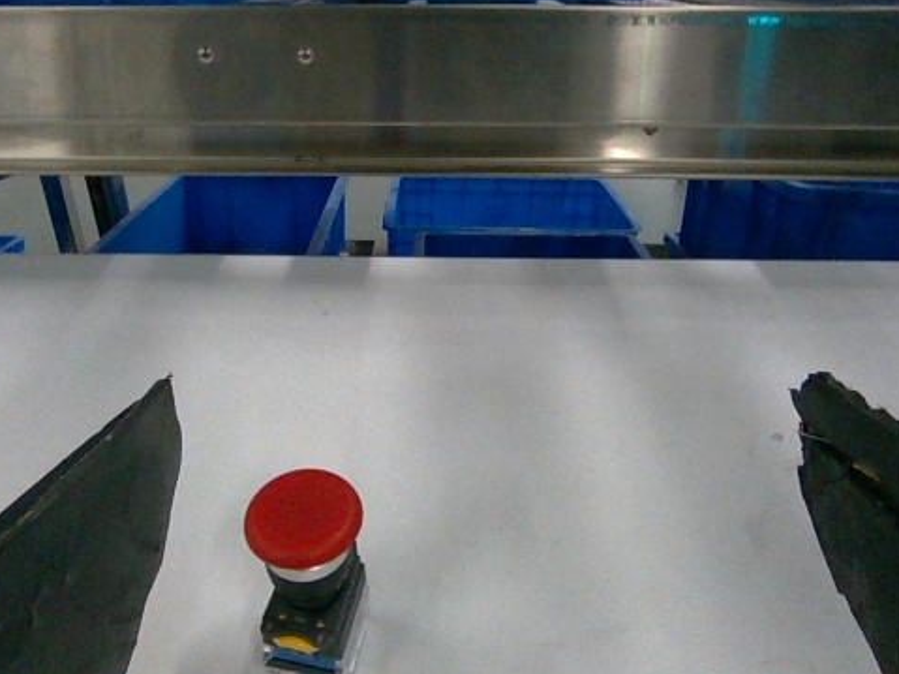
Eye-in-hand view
- right of the claw: the upright red button at column 304, row 541?
- Nope.
- How far must I push the gripper forward so the fingertips line up with the upright red button at column 304, row 541, in cm? Tell me briefly.
- That'd be 7.9 cm.
- vertical gripper-frame offset to the upright red button at column 304, row 541, in cm? Tell me briefly.
- Roughly 12.2 cm down.
